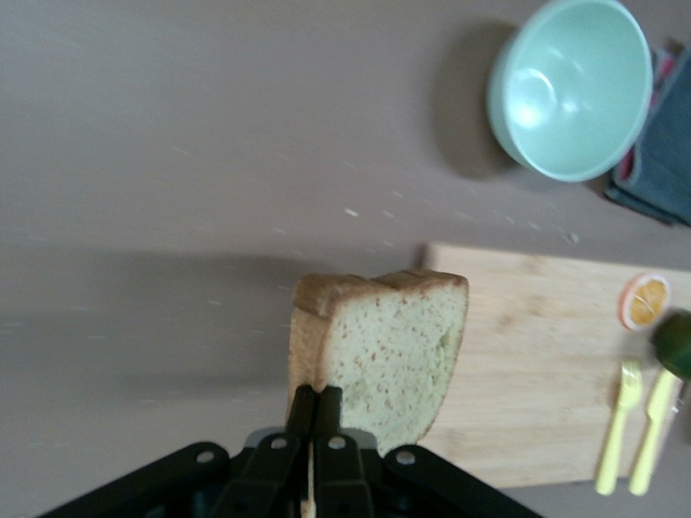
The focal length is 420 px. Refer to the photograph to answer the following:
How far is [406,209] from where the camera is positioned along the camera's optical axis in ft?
1.090

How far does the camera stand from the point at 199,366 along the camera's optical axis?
0.319 meters

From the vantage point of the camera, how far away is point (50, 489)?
312 millimetres

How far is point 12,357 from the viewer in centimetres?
28.4

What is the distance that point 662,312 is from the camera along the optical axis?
0.407m

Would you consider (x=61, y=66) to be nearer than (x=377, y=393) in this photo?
No

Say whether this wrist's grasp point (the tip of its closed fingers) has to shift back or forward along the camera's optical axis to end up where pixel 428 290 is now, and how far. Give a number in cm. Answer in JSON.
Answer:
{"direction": "forward", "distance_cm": 2.2}

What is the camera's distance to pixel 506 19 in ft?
1.035

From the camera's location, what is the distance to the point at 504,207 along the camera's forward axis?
0.355 m

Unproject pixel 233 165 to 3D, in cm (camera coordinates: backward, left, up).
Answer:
(-29.1, 8.0, 6.6)

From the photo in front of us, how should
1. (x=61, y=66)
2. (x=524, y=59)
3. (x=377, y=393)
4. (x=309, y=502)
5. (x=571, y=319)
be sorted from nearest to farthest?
1. (x=309, y=502)
2. (x=377, y=393)
3. (x=61, y=66)
4. (x=524, y=59)
5. (x=571, y=319)

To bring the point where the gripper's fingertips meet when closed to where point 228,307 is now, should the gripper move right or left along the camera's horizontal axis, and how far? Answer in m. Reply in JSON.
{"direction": "left", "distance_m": 0.079}

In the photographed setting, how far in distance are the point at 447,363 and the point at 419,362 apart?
0.085 feet

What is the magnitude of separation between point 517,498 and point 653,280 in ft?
0.863

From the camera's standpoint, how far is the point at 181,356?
0.314 m

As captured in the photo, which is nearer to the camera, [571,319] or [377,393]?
[377,393]

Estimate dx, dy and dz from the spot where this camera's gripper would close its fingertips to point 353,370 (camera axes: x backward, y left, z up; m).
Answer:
(-0.002, -0.013, 0.016)

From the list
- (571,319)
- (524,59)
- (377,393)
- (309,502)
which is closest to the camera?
(309,502)

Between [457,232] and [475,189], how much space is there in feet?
0.125

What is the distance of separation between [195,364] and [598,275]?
1.172 ft

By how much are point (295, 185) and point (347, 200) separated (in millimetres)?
41

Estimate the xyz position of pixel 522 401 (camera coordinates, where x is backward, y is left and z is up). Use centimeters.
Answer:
(-39.3, -16.4, -13.4)

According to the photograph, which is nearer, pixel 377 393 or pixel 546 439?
pixel 377 393

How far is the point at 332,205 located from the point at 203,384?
0.561 feet

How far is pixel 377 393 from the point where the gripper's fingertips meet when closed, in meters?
0.029

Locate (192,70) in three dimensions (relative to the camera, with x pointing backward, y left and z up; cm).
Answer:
(-27.1, 10.1, 12.4)

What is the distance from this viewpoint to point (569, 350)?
1.285 ft
